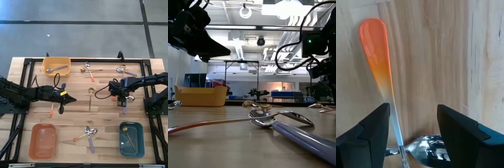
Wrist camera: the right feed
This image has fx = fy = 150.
(1) Left or right of the claw is the orange-handled spoon at pixel (379, 70)?
Solution: left
(2) in gripper-cam coordinates, is the orange-handled spoon at pixel (379, 70) an up move or a down move?
Solution: up
(3) Teleop check — nudging the hand 20 mm forward, would it still be short of the orange-handled spoon at pixel (379, 70)?
Solution: No
